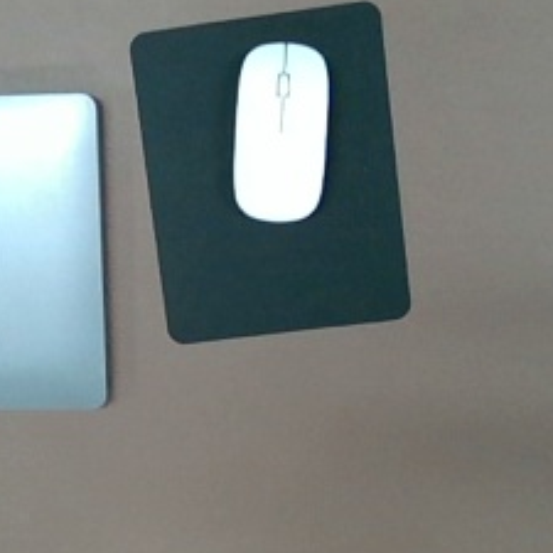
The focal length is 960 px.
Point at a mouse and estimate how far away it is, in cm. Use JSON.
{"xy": [286, 92], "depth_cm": 60.1}
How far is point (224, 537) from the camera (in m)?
0.67
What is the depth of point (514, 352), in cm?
63.8
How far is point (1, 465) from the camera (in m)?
0.67
